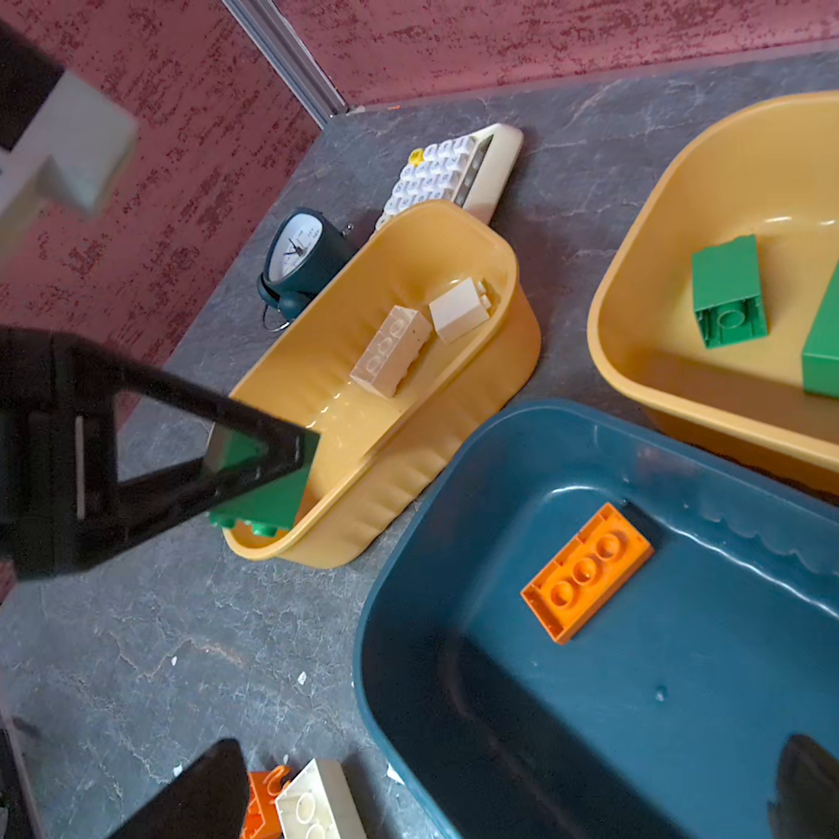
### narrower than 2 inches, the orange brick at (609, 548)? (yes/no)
yes

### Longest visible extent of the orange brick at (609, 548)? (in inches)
2.6 inches

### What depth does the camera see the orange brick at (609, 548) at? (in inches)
10.7 inches

